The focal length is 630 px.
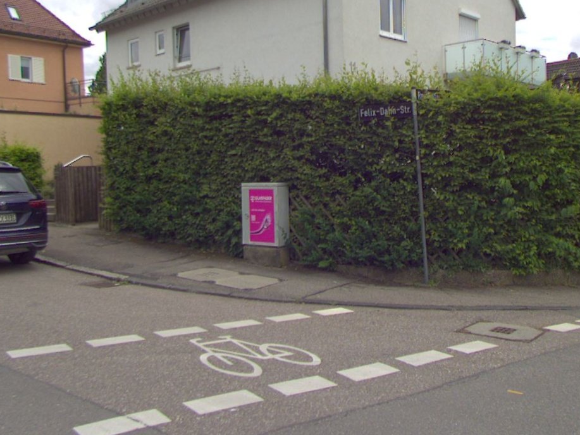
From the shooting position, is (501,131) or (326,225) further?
(326,225)

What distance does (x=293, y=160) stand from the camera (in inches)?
388

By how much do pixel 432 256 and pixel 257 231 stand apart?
111 inches

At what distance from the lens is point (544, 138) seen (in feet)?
30.1

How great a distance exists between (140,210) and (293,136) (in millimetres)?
3931

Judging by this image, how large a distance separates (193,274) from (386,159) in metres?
3.33

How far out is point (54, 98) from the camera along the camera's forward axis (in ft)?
119

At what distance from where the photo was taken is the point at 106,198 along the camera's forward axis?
42.1ft

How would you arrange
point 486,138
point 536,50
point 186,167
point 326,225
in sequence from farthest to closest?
1. point 536,50
2. point 186,167
3. point 326,225
4. point 486,138

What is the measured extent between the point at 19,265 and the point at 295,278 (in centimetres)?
457

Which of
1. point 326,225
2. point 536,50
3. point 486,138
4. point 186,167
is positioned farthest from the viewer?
point 536,50

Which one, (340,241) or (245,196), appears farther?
(245,196)

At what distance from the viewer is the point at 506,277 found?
9.54m

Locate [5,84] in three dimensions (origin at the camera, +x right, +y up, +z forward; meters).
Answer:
(-15.29, 6.89, 33.92)

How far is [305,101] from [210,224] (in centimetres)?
286

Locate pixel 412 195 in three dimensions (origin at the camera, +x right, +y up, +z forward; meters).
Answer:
(1.83, 0.32, 9.35)

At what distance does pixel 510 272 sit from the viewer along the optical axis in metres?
9.52

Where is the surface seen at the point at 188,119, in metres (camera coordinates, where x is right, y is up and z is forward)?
(-1.80, 1.67, 11.10)

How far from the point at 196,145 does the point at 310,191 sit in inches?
92.7

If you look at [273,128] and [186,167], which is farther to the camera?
[186,167]

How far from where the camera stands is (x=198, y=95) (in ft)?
35.1

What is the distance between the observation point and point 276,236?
10035 mm

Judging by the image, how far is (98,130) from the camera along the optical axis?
12696mm
